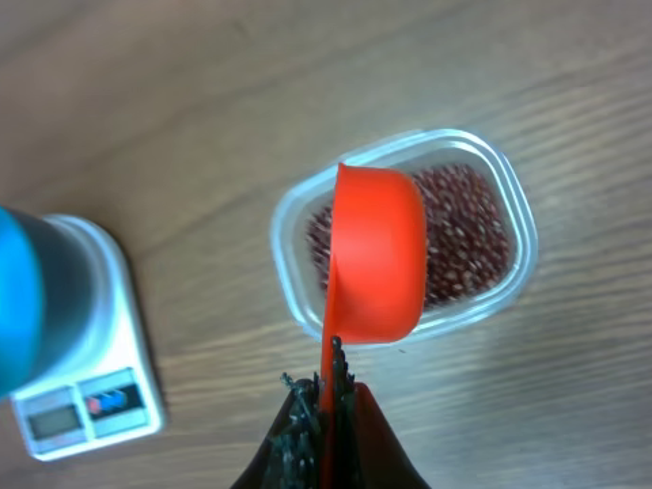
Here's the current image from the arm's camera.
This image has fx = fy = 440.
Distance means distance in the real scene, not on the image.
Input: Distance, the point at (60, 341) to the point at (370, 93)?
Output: around 31.6 centimetres
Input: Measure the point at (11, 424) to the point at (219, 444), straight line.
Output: around 24.8 centimetres
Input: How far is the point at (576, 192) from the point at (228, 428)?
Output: around 33.5 centimetres
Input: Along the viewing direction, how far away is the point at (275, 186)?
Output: around 38.0 centimetres
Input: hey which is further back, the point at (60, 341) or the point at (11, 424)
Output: the point at (11, 424)
